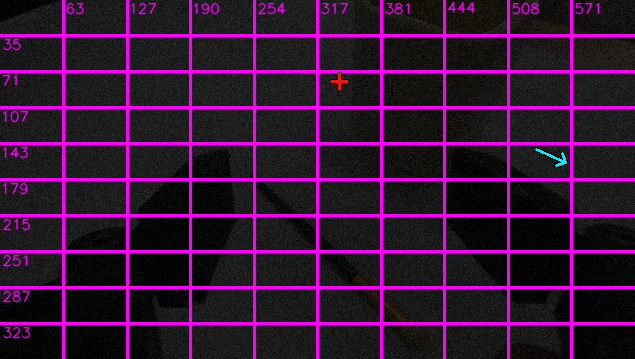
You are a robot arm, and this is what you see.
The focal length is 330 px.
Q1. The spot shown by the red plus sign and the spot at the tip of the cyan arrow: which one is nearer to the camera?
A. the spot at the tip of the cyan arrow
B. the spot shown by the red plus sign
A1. A

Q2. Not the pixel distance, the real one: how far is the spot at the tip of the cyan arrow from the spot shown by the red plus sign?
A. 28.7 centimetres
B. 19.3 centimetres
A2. B

